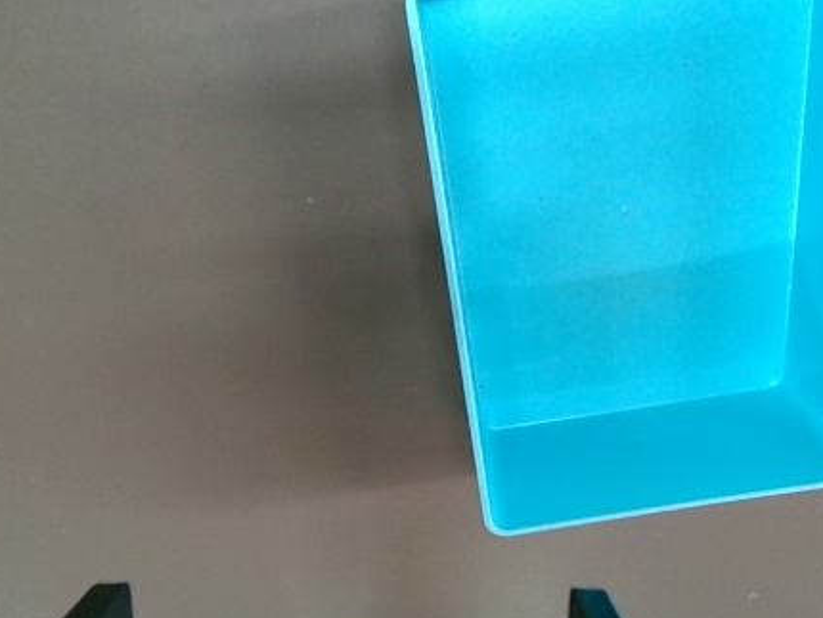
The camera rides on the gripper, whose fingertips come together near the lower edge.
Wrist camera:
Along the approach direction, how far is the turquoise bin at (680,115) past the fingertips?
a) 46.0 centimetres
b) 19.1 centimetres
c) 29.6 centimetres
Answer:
c)
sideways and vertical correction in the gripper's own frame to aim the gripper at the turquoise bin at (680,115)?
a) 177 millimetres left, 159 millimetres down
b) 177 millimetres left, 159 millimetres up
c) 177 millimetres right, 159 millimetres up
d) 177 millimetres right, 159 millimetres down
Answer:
c)
